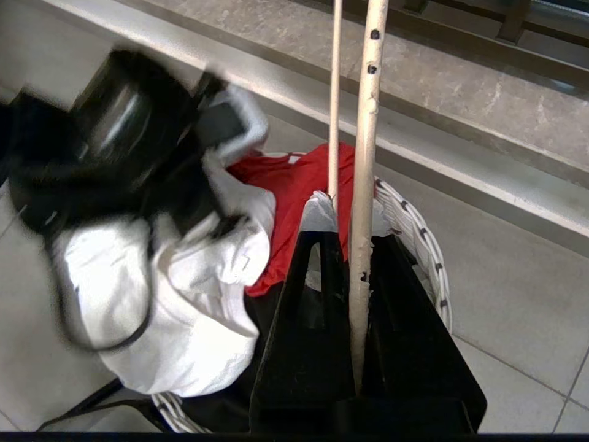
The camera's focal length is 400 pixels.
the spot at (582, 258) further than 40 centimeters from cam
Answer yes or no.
yes

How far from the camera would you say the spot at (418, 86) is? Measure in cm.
The spot at (418, 86) sits about 55.3 centimeters away.

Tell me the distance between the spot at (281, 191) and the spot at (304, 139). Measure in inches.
roughly 18.2 inches

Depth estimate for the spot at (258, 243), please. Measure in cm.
Roughly 39.6 centimeters from the viewpoint.

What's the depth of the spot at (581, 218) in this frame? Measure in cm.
Depth: 59.3 centimeters.

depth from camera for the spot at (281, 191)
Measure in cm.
43.3 centimeters.

